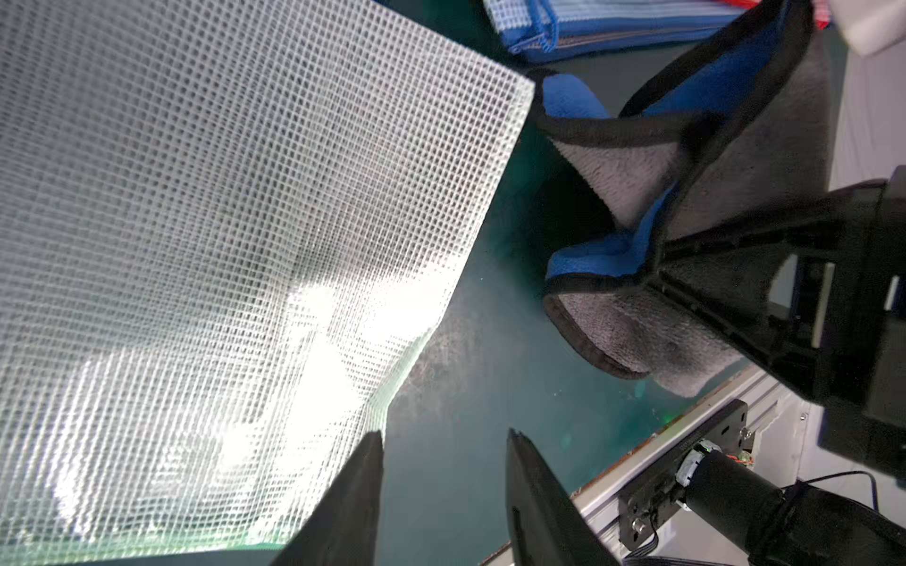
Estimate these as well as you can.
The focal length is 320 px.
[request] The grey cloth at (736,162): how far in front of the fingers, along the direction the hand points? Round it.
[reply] 0.04 meters
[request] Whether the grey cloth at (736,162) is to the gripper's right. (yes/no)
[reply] yes
